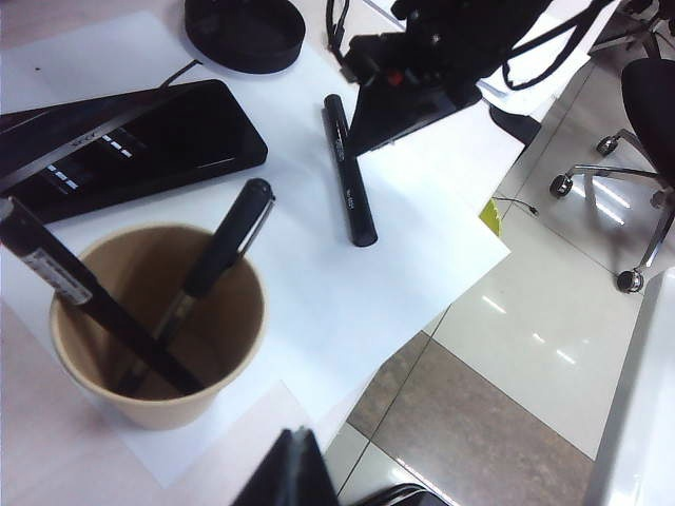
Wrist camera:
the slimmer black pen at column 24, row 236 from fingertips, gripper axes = 9.0 cm to the left, 1.2 cm up and 6.6 cm forward.
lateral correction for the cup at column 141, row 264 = Left.
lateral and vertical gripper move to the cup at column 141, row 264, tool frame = 8.0 cm to the left and 2.5 cm down.
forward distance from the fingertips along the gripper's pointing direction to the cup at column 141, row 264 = 11.4 cm.
